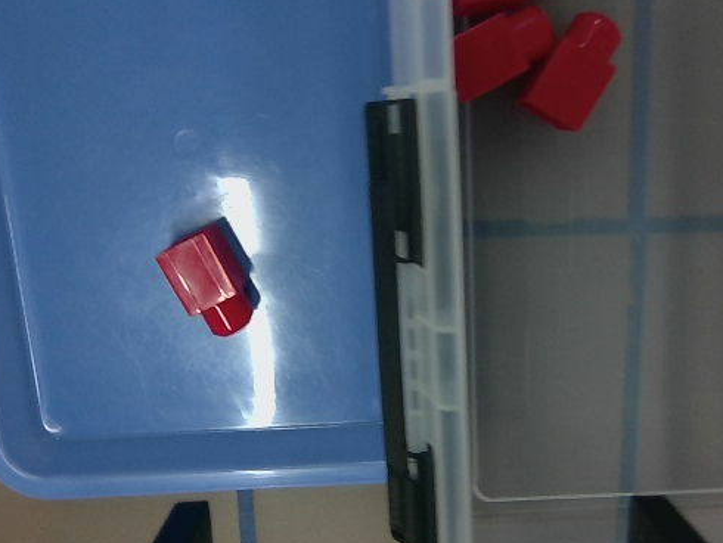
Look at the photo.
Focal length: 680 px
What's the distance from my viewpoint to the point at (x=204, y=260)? About 34.2 centimetres from the camera.
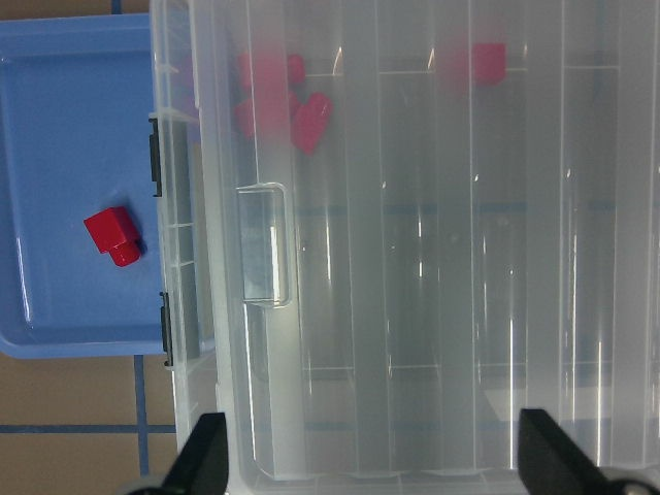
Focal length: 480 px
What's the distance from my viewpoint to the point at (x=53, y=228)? About 49.0 centimetres from the camera.
